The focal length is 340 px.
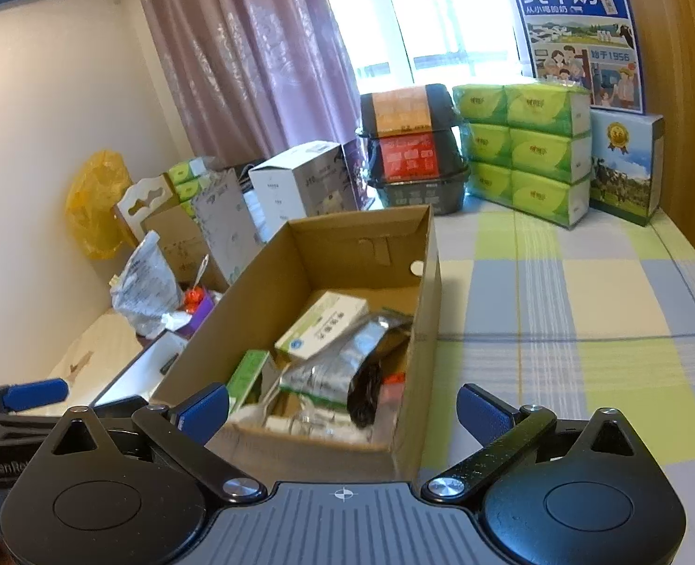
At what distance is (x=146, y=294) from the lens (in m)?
1.062

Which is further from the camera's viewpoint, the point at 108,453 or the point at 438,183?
the point at 438,183

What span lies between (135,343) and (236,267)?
19.43 inches

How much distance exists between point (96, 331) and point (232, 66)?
1411 mm

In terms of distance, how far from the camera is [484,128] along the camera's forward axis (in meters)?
0.593

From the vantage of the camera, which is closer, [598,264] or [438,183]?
[598,264]

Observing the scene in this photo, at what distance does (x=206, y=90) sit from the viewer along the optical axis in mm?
1580

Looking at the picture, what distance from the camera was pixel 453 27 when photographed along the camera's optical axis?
128.6 cm

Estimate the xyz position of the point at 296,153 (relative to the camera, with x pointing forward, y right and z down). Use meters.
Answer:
(0.616, -0.094, -0.241)

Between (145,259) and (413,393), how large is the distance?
1.087 metres

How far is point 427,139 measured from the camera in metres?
0.592

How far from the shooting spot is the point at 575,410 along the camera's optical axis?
280mm

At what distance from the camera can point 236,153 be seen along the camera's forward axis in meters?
1.774

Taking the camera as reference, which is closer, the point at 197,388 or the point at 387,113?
the point at 197,388

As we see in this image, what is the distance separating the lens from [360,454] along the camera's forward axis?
7.40 inches

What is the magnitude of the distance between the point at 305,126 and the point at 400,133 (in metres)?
1.147

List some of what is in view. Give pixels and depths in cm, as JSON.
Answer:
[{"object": "checked bench", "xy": [578, 306], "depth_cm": 39.1}]

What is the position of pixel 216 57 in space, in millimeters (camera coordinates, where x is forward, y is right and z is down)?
(1430, -662, -1164)
